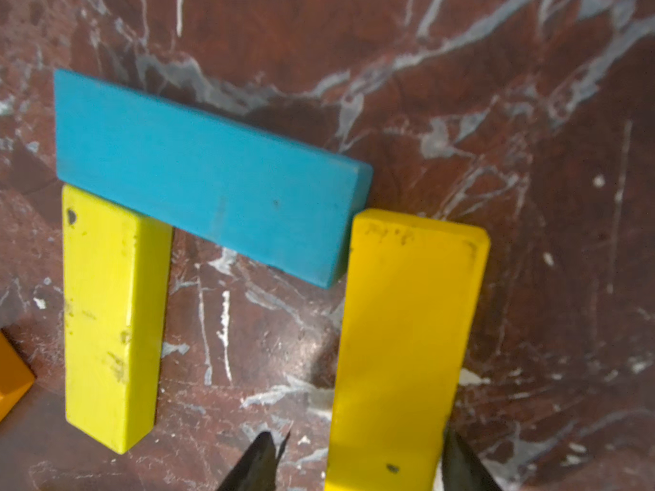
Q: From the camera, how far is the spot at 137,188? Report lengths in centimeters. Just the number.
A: 9.5
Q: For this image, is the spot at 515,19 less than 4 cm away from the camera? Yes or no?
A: no
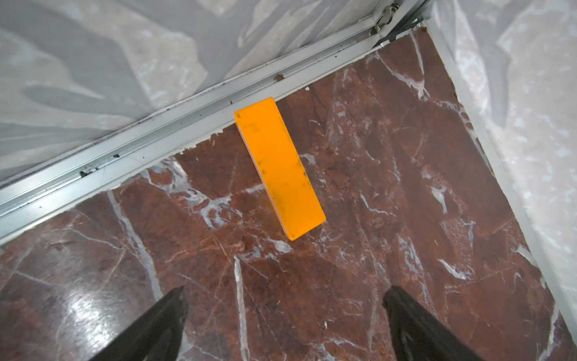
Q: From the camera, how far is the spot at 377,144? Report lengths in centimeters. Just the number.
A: 17.2
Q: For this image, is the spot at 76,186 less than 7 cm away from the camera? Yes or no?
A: no
